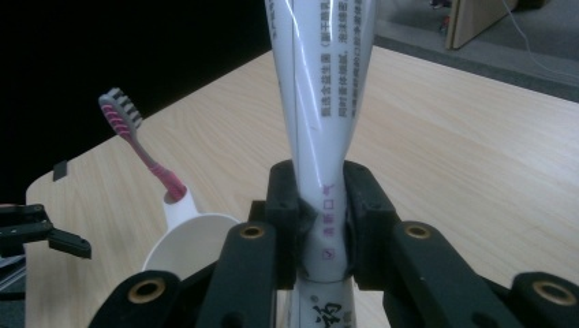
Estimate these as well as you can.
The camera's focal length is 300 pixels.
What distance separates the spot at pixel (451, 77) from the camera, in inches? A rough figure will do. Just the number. 16
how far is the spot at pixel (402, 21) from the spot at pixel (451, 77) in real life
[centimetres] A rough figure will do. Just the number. 200
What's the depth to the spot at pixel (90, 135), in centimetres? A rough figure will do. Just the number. 60
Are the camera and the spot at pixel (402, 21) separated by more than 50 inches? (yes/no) Yes.
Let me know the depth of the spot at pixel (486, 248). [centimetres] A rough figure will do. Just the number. 25
